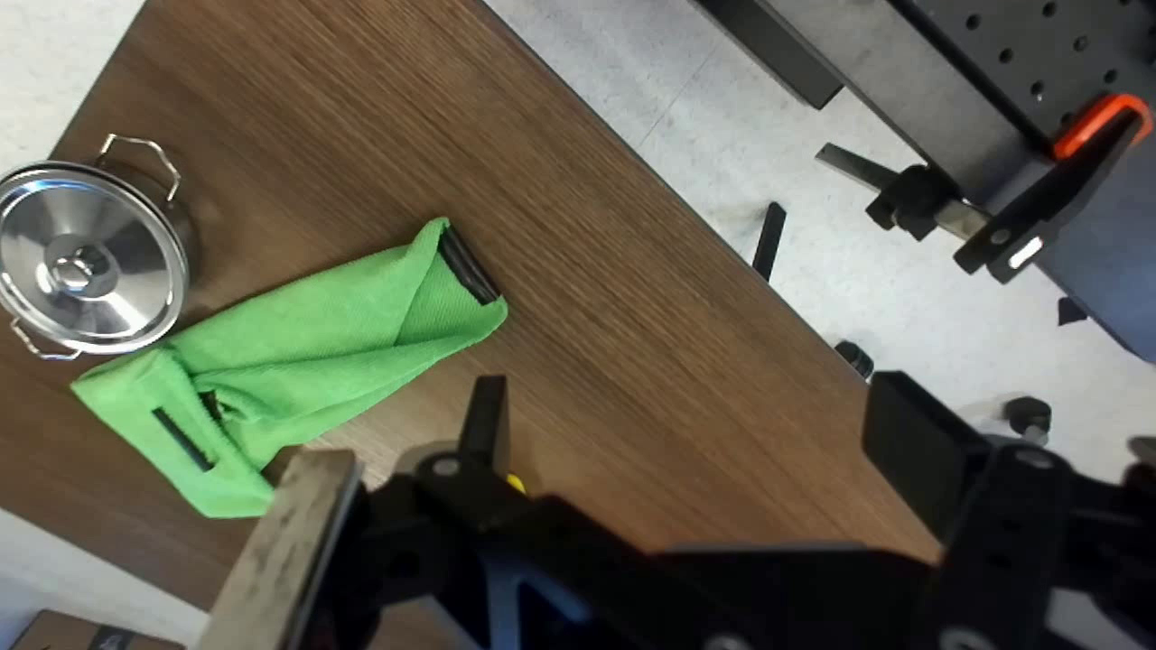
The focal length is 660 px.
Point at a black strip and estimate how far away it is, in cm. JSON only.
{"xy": [469, 267], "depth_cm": 36.9}
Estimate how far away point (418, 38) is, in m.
0.32
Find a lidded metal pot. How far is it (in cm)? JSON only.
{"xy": [86, 263], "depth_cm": 32.8}
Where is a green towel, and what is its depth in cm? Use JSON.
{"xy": [289, 335], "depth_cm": 38.1}
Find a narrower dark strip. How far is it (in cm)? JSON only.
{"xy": [182, 439], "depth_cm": 39.3}
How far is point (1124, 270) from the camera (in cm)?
39.5
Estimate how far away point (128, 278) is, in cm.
33.7
